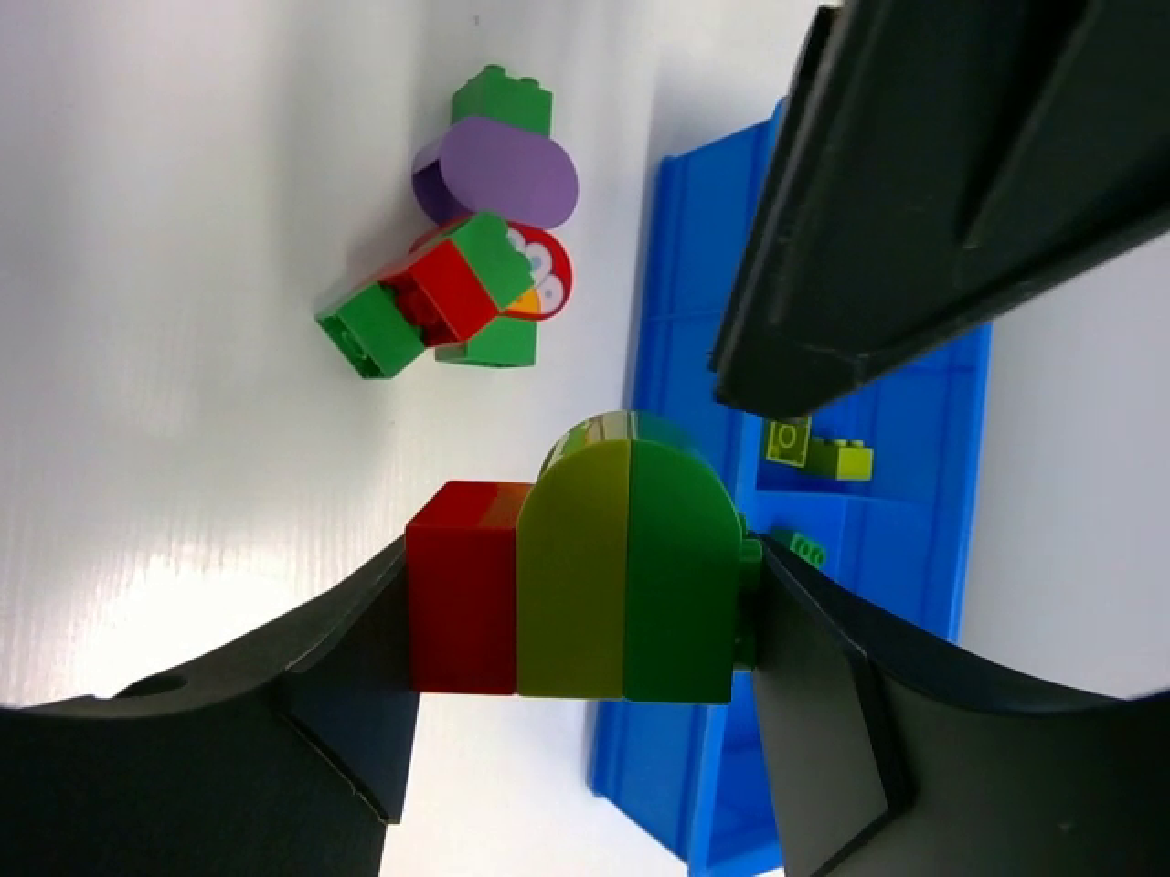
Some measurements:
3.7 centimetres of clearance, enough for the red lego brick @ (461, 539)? Yes.
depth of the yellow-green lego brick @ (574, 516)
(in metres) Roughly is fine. Approximately 0.12 metres.
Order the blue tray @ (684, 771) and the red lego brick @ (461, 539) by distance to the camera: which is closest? The red lego brick.
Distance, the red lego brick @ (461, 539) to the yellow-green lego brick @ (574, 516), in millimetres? Approximately 20 millimetres.
